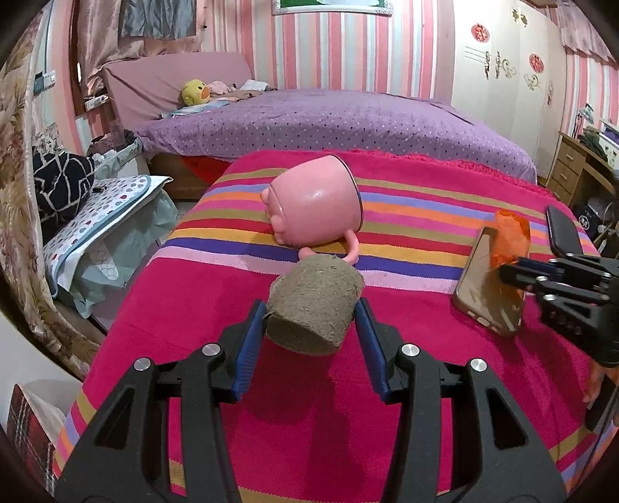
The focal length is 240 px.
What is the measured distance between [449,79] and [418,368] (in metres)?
2.576

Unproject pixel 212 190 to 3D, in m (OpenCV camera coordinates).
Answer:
(-0.136, -0.079, 0.312)

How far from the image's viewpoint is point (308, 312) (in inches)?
4.25

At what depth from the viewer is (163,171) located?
1079 millimetres

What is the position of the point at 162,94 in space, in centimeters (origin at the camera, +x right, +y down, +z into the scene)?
(-100.6, -103.9, 116.5)

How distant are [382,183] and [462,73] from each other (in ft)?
7.455

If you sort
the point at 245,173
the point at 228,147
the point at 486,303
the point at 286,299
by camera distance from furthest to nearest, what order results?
the point at 228,147 → the point at 245,173 → the point at 486,303 → the point at 286,299

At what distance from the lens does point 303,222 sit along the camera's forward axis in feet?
0.625

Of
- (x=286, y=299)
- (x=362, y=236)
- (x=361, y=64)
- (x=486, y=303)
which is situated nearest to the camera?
(x=286, y=299)

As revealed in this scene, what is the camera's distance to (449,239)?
227mm

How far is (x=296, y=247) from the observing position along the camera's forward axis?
0.215m

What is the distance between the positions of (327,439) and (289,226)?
155mm

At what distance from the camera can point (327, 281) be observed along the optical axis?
12.4 cm

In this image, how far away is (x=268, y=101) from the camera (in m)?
1.319

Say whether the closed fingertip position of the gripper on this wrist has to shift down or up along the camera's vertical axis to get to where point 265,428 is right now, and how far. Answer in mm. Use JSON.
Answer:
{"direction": "down", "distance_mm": 69}

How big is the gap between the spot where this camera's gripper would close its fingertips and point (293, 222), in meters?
0.081

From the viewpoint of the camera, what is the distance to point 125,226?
0.432m

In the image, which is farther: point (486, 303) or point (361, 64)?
point (361, 64)

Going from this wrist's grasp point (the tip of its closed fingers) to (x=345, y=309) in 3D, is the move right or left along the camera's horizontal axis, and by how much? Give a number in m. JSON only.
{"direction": "right", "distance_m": 0.019}

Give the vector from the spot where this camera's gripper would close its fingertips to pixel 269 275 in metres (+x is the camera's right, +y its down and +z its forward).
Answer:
(-0.033, -0.011, 0.064)

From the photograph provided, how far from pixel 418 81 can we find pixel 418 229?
2.806 meters

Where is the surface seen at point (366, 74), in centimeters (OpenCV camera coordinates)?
(63.8, -193.2, 212.1)

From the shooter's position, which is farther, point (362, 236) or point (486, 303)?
point (362, 236)

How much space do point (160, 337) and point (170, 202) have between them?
1.760ft

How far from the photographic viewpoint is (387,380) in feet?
0.217

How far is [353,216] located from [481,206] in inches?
8.78

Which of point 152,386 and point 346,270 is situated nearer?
point 152,386
